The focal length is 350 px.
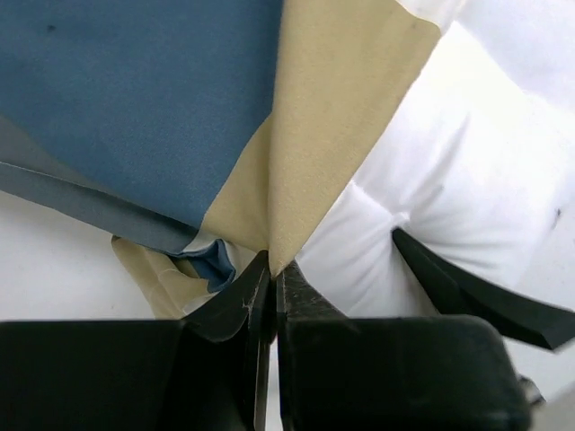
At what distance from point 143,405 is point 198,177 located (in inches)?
5.90

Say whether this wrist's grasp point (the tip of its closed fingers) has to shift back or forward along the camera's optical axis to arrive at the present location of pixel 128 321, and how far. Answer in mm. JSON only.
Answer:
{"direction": "back", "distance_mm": 116}

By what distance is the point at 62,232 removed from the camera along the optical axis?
0.27 meters

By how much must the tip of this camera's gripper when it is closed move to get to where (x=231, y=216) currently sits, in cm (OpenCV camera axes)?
(-2.3, -1.8, 1.9)

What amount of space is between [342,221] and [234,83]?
9.6 centimetres

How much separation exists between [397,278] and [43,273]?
26.5 cm

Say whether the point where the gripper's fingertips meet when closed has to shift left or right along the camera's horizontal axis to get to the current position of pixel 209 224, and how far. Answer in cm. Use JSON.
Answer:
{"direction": "left", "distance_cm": 3.3}

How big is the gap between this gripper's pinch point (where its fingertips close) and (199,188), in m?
0.05

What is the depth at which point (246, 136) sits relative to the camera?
0.580 ft

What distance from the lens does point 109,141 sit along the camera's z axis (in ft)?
0.56

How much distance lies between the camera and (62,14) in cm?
18.2

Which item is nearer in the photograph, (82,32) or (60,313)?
(82,32)

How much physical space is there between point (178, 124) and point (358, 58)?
3.84 inches

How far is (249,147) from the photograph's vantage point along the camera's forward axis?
17.5cm

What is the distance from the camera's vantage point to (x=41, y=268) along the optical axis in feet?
0.88

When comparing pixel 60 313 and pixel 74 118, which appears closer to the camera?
pixel 74 118

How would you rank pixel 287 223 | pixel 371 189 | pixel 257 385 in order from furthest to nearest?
pixel 371 189, pixel 287 223, pixel 257 385

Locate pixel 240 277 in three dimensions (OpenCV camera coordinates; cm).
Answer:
(-1.6, 1.8, 11.1)

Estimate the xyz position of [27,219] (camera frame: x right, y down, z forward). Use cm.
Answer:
(-20.4, -0.1, 26.7)

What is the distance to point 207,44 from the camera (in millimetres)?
183

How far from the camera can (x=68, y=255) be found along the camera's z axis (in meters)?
0.27

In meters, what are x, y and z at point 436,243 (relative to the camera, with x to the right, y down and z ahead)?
(0.095, 0.015, 0.227)

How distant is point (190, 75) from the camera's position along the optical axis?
18.0cm

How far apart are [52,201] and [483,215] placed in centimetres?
25.8

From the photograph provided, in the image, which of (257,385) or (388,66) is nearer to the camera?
(257,385)

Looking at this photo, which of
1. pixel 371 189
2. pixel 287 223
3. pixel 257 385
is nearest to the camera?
pixel 257 385

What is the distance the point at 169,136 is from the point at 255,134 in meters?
0.04
